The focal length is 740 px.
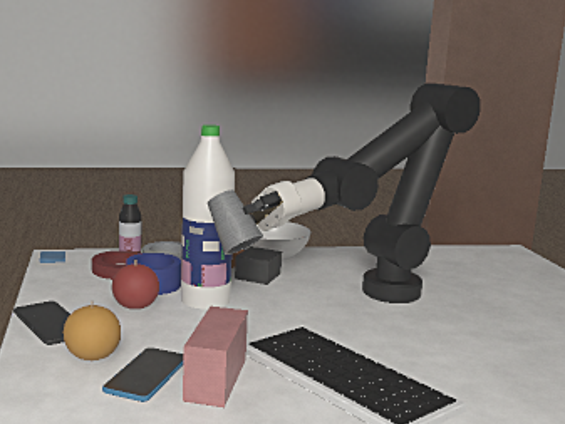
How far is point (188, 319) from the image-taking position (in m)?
1.222

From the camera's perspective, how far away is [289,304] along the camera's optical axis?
1320 millimetres

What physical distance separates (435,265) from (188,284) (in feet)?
1.891

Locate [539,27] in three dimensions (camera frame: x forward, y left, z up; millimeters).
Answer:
(2245, -733, 530)

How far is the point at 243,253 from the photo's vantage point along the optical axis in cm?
143.3

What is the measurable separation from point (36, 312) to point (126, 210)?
359 millimetres

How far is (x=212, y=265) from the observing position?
125.3cm

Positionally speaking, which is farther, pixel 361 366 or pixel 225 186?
pixel 225 186

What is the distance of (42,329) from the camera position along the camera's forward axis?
1121mm

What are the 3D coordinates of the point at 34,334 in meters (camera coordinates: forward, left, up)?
(1.120, 0.387, -0.192)

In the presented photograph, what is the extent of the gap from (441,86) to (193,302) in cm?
57.8

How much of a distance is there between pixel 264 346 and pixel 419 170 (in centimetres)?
45.2

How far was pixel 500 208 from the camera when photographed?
2.366 m

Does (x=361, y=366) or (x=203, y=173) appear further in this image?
(x=203, y=173)

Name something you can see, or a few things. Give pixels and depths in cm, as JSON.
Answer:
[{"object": "phone", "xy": [145, 374], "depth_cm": 100.1}, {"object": "cup", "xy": [233, 222], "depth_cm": 115.4}, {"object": "keyboard", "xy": [356, 382], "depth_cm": 100.8}]

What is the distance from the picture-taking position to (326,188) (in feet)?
4.157

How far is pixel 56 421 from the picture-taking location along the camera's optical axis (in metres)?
0.881
